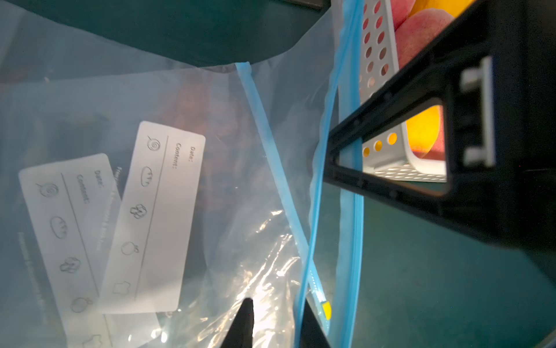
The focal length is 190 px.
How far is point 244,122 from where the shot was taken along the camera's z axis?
187 mm

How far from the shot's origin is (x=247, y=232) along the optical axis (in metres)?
0.175

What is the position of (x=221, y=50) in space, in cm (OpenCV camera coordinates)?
(-5.2, -12.6, 19.0)

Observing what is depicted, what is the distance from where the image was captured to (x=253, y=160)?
0.185 metres

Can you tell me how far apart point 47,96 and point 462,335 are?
0.474 metres

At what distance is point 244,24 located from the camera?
0.202m

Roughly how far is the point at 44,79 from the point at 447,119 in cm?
24.8

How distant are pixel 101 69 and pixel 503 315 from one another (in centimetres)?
53.2

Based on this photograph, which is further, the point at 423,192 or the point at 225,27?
the point at 225,27

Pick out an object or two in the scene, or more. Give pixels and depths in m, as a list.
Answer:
- blue strip [264, 127]: 0.193 m

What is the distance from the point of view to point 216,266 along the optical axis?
0.538 ft

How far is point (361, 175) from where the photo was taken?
0.084 m

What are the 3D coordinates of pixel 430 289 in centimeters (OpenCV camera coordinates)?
(18.7, 11.3, 23.2)

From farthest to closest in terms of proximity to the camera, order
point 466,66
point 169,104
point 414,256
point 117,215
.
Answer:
point 414,256, point 169,104, point 117,215, point 466,66

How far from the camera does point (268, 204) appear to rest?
0.184 meters

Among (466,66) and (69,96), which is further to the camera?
(69,96)

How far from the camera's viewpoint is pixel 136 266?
0.147 m

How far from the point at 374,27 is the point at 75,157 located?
266 millimetres
